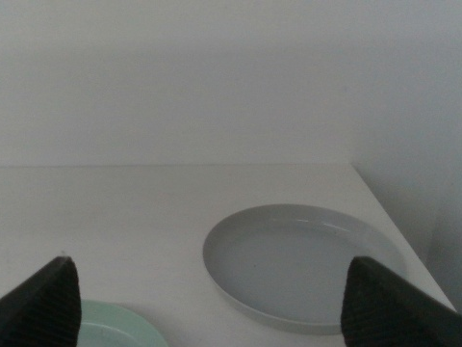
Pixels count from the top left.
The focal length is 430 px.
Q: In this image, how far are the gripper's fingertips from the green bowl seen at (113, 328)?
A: Approximately 25.5 cm
